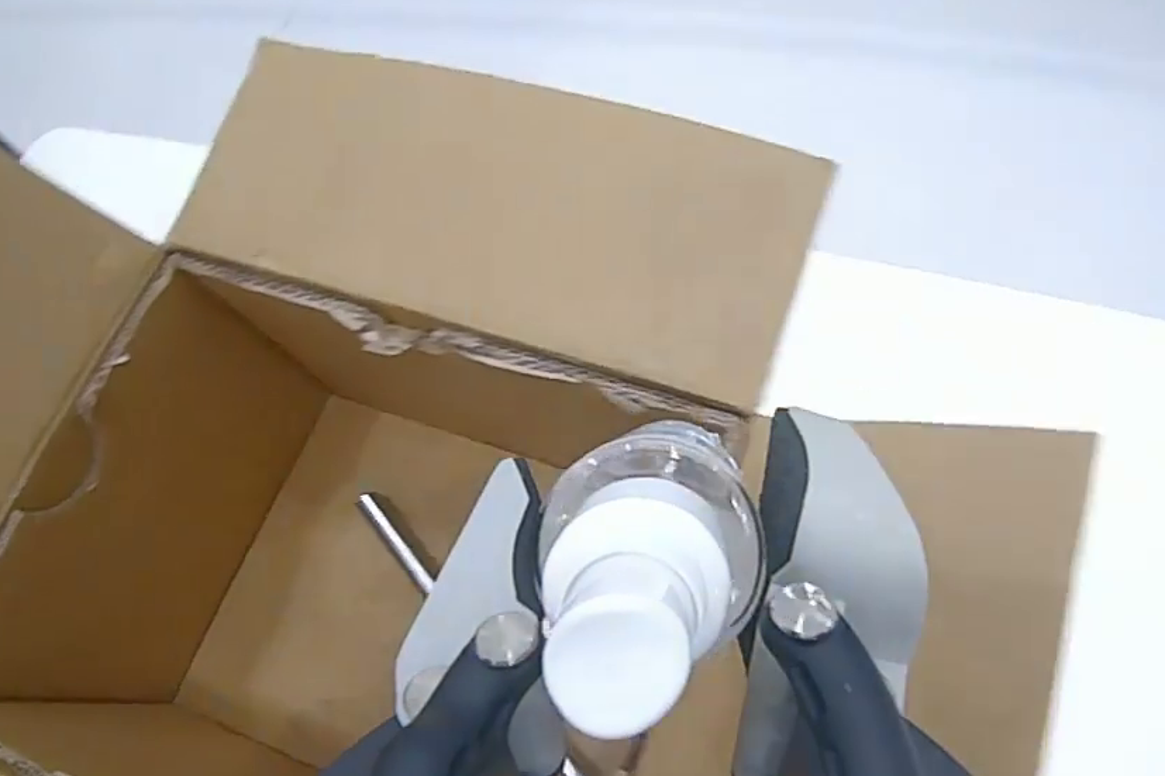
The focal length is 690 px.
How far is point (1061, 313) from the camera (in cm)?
46.1
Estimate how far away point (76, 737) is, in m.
0.308
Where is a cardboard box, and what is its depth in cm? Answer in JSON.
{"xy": [85, 464], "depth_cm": 32.1}
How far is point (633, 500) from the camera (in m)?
0.096
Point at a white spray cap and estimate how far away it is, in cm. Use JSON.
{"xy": [636, 582], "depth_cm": 8.2}
